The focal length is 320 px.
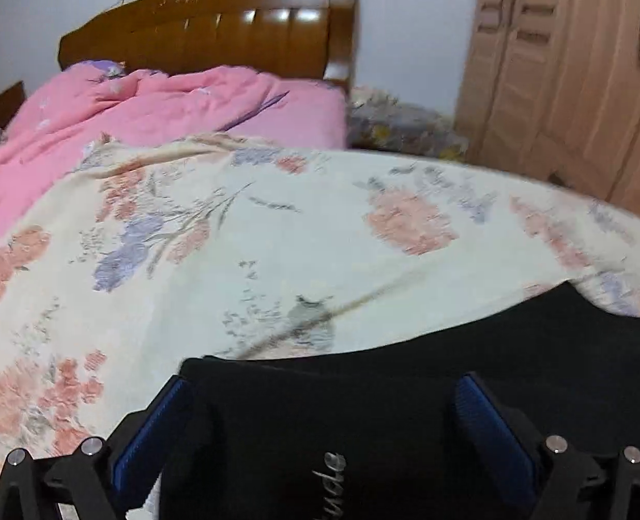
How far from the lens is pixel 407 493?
111 millimetres

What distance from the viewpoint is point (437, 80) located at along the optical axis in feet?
4.903

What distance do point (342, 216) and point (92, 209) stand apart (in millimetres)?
312

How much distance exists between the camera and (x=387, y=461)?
0.402 feet

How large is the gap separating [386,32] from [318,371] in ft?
5.794

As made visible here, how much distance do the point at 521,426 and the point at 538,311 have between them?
0.166 metres

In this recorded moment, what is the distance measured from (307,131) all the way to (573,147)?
80.0cm

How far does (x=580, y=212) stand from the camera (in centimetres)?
37.7

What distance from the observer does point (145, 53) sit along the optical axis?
126.2 centimetres

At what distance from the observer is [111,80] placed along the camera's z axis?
3.121 ft

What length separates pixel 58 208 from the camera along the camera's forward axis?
31.1 centimetres

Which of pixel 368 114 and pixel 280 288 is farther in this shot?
pixel 368 114

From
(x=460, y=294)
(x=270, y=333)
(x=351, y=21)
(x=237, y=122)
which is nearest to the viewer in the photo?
(x=270, y=333)

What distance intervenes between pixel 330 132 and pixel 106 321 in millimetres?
856

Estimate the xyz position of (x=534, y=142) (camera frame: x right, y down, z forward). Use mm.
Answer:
(745, -434, 883)

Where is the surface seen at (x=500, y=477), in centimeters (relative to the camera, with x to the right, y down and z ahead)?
(5.0, 5.8, 6.2)

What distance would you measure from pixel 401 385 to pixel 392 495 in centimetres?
5.5

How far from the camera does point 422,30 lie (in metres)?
1.306

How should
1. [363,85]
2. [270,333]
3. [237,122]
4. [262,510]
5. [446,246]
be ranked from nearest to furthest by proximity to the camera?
1. [262,510]
2. [270,333]
3. [446,246]
4. [237,122]
5. [363,85]

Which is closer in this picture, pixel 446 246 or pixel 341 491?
pixel 341 491

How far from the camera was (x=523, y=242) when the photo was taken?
0.304 meters

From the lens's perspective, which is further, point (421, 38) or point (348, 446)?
point (421, 38)

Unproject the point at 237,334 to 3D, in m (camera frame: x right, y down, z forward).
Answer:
(-0.057, 0.050, 0.211)
